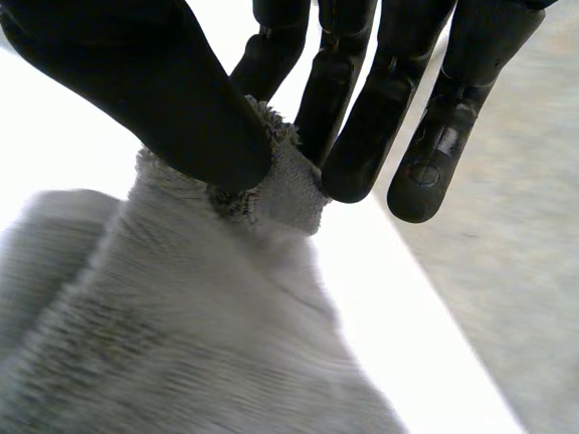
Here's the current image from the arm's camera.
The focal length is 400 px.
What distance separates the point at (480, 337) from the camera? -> 58.8 cm
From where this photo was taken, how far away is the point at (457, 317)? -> 61.8 cm
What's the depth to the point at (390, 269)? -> 61.0 cm
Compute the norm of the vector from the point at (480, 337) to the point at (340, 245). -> 25.4 cm
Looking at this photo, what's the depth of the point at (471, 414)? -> 46.8 cm
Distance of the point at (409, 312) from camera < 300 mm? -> Nope
